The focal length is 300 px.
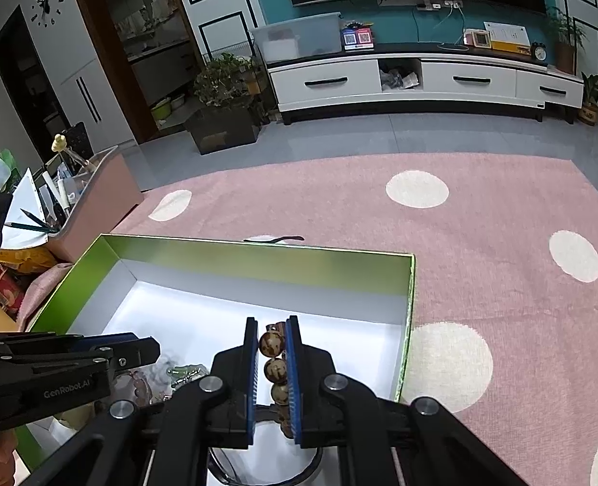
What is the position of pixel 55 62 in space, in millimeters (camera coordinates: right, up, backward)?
(-2216, 1735, -1652)

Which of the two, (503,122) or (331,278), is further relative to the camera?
(503,122)

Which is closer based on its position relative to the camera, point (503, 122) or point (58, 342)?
point (58, 342)

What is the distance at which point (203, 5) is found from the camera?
1395mm

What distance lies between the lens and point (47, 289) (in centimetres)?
30.4

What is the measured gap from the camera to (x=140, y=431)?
0.180 feet

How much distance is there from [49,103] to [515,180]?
14.742 feet

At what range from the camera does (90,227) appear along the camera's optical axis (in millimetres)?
350

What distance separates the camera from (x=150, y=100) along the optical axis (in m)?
2.539

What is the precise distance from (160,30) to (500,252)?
14.201ft

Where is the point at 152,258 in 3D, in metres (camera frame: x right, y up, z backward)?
(-0.129, -0.014, -0.240)

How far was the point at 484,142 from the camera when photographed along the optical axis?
3.951 ft

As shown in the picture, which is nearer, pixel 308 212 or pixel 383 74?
pixel 308 212

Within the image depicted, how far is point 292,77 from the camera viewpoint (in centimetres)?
145.7

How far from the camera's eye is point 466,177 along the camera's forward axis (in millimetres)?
306

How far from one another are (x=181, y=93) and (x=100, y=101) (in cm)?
121.1

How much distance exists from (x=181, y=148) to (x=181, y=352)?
6.498 ft
